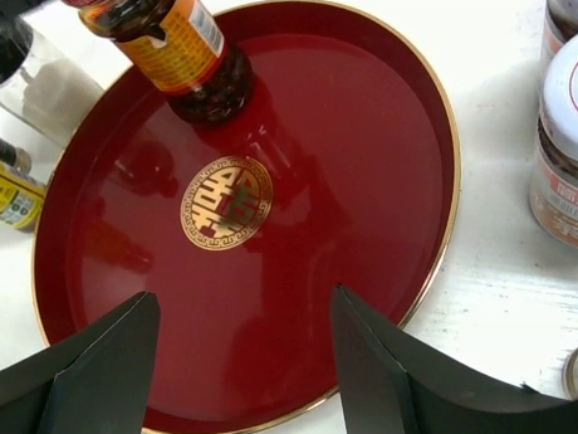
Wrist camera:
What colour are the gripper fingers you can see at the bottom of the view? Black
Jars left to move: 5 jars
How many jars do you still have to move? 5 jars
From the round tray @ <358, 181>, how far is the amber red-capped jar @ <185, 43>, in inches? 5
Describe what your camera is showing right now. A glossy red round tray with a gold emblem sits on a white surface, with a dark jar at its upper edge, other jars and bottles around it, and black gripper fingers in the foreground.
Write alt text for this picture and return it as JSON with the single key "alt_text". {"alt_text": "Black gripper fingers over a round red tray with a gold emblem, surrounded by jars and bottles on a white surface"}
